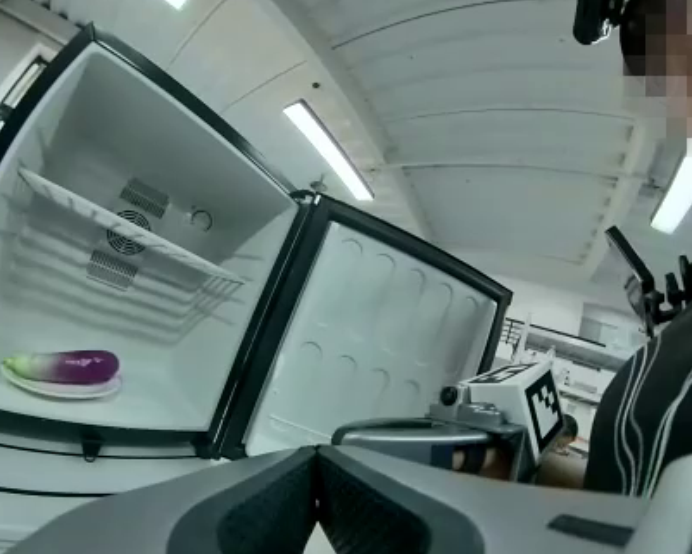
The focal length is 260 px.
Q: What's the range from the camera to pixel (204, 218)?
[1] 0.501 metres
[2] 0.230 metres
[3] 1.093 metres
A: 1
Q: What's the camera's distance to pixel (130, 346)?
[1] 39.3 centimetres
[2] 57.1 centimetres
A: 1
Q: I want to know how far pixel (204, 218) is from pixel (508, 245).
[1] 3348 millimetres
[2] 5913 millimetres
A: 1
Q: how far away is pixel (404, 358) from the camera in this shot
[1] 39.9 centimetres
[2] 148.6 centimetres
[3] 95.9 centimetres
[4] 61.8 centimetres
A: 1
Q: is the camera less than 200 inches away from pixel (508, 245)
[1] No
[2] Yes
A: 2
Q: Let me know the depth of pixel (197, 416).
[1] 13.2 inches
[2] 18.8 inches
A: 1
